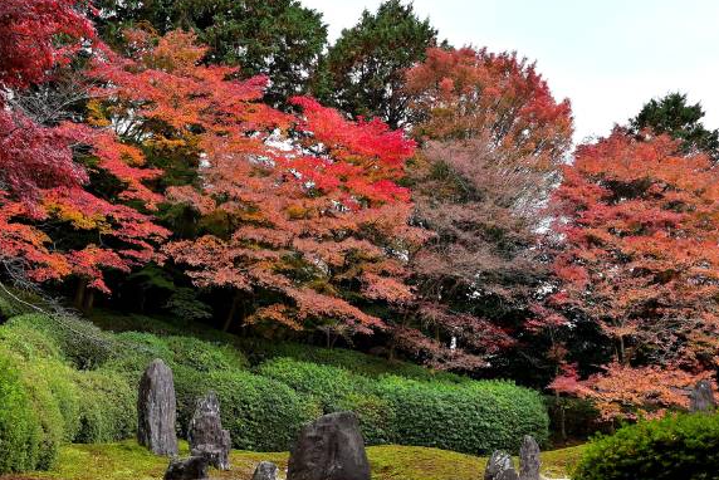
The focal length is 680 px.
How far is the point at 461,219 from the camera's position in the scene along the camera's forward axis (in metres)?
14.8

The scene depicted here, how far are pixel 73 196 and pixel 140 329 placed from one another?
3.93 metres

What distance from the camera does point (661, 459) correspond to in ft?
16.0

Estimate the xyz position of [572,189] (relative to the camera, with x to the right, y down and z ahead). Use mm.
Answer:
(4343, -1001, 14650)

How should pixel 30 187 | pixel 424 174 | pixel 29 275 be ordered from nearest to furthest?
1. pixel 30 187
2. pixel 29 275
3. pixel 424 174

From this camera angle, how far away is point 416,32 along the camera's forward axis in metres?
19.5

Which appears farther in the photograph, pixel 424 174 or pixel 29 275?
pixel 424 174

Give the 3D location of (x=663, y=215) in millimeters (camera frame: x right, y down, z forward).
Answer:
(5546, -404, 13202)

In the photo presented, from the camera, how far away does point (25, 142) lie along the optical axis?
16.6 feet

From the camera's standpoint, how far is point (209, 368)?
11559mm

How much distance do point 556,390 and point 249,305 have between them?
6818 millimetres

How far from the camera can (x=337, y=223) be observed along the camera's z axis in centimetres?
1193

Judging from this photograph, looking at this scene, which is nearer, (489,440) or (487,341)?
(489,440)

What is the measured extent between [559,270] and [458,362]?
9.22 feet

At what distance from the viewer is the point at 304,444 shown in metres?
7.17

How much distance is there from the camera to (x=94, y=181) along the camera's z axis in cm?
1252

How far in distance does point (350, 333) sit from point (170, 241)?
4.48 m

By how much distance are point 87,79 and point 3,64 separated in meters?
7.64

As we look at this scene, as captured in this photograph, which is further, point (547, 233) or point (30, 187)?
point (547, 233)

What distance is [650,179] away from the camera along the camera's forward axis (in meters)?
14.4

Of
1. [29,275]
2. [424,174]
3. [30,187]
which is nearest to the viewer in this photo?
[30,187]

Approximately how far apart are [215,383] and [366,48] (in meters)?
11.3

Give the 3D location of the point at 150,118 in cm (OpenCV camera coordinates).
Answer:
(-379, -217, 1224)
